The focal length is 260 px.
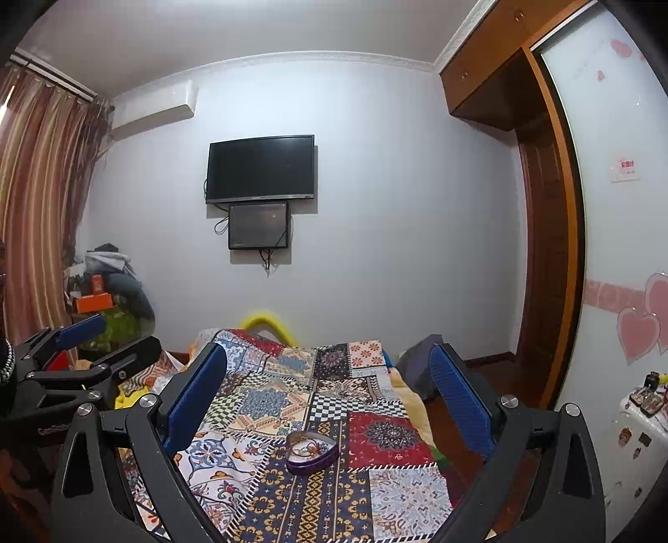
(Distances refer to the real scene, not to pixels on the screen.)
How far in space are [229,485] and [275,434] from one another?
187 mm

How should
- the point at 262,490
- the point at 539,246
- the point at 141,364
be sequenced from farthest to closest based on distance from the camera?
1. the point at 539,246
2. the point at 262,490
3. the point at 141,364

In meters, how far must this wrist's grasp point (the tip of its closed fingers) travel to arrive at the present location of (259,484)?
0.375

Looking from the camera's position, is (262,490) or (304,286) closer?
(262,490)

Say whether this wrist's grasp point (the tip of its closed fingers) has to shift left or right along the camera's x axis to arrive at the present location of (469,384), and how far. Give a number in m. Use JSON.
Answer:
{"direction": "right", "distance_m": 0.060}

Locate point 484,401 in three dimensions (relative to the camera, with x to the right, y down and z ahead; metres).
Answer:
(0.063, 0.050, 0.080)

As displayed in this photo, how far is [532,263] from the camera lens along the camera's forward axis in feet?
5.113

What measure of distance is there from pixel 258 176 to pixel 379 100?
3.449 ft

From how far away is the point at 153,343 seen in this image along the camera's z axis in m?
0.131

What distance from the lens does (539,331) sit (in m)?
1.438

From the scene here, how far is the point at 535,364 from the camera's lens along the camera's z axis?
1.434m

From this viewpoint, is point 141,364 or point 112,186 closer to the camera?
point 141,364

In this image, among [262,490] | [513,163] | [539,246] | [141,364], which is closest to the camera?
[141,364]

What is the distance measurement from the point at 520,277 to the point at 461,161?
1.062m

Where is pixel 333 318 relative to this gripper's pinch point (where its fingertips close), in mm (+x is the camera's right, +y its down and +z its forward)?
(49, 236, 1563)

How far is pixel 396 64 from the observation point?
4.955 feet

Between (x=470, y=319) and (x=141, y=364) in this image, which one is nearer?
(x=141, y=364)

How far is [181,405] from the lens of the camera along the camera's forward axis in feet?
0.256

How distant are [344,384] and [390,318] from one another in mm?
960

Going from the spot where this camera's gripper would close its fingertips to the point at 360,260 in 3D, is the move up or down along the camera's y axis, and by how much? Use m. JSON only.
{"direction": "up", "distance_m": 0.144}

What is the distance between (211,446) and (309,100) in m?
1.957

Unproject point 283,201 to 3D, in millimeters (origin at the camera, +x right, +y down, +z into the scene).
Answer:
(-262, -464, 1547)

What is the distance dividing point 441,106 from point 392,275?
1421mm

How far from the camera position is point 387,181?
5.277 ft

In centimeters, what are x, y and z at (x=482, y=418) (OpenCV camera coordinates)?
(6.0, 5.4, 7.4)

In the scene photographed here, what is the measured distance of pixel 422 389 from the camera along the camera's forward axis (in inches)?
55.65

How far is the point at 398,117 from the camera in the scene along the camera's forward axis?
61.47 inches
